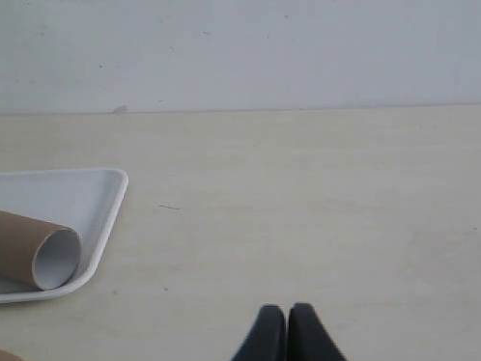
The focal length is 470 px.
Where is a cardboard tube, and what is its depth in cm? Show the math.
Position in the image: (31, 251)
Endpoints: (19, 281), (34, 219)
Apparent size = √((34 − 19)² + (281 − 219)²) = 64 px
Physical size ≈ 4.9 cm
Depth = focal length × physical size ÷ apparent size = 470 × 4.9 ÷ 64 = 36.0 cm
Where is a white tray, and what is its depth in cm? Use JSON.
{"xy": [77, 198], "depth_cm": 48.8}
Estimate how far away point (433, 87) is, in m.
0.653
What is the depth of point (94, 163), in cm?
55.5
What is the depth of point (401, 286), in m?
0.377
